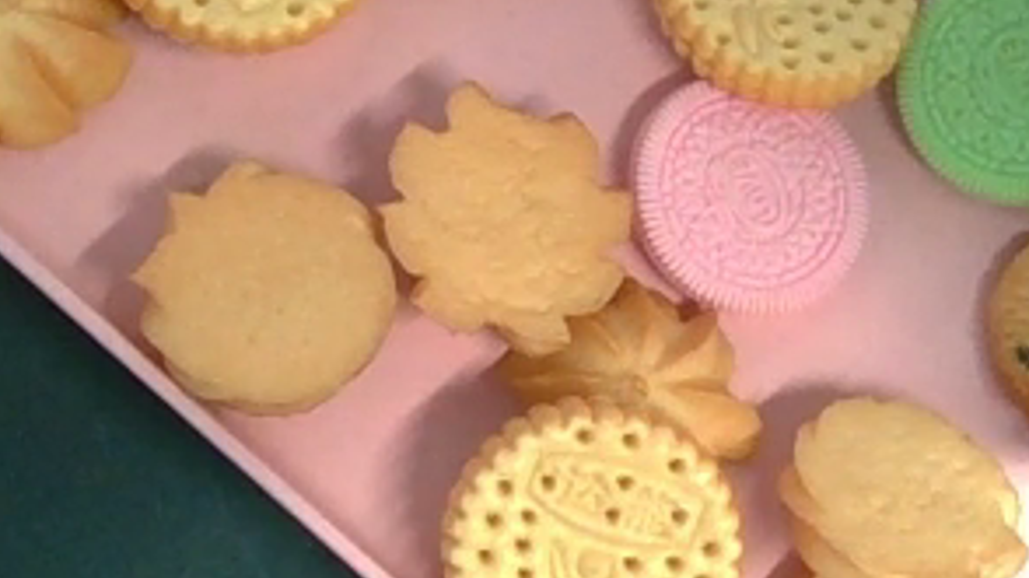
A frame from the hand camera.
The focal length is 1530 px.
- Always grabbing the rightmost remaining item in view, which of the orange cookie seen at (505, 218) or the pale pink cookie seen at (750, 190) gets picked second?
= the orange cookie
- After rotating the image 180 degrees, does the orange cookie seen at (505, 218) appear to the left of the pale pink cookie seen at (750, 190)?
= no
